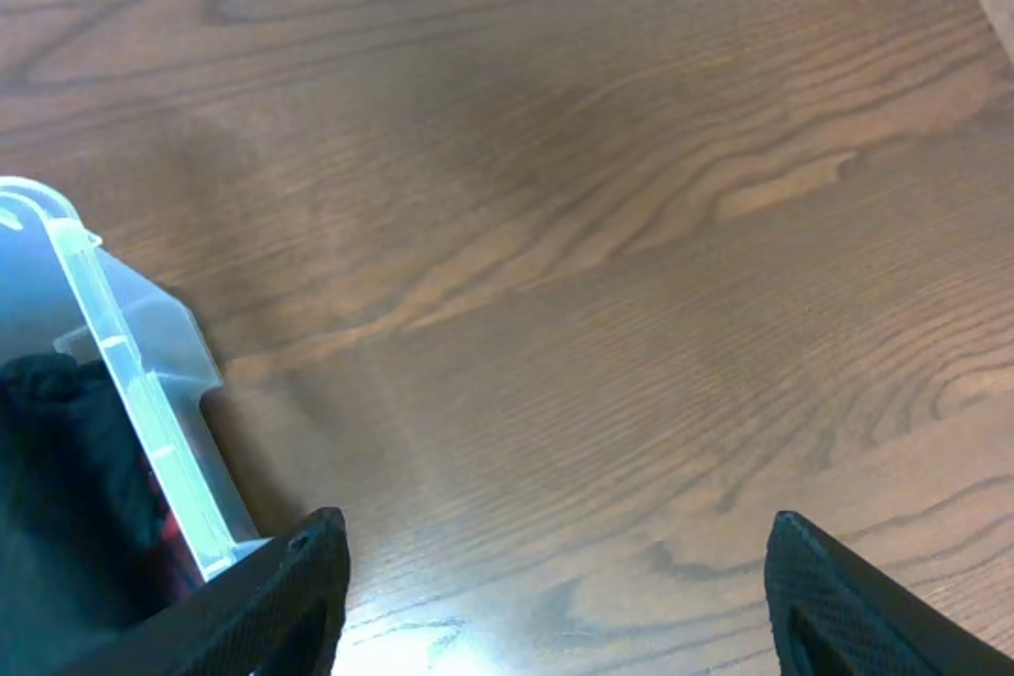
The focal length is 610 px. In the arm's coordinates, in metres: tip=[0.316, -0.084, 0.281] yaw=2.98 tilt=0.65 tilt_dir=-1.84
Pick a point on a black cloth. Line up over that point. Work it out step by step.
Black cloth: pixel (21, 532)
Spot straight below the gripper: (519, 490)
Error right in the picture ≈ -0.209 m
Error up in the picture ≈ -0.014 m
Picture right, in the arm's axes = (cos(yaw), sin(yaw)) = (cos(2.98), sin(2.98)) = (-0.987, 0.161)
Picture up, in the arm's axes = (-sin(yaw), cos(yaw)) = (-0.161, -0.987)
Move = error right × picture right + error up × picture up = -0.209 × (-0.987, 0.161) + (-0.014) × (-0.161, -0.987) = (0.209, -0.020) m
Target = tip + move = (0.316, -0.084) + (0.209, -0.020) = (0.525, -0.104) m
Distance to move = √(0.209² + (-0.020)²) = 0.210 m
Lined up before the move (within 0.02 m)? 0.210 ≥ 0.02, so no
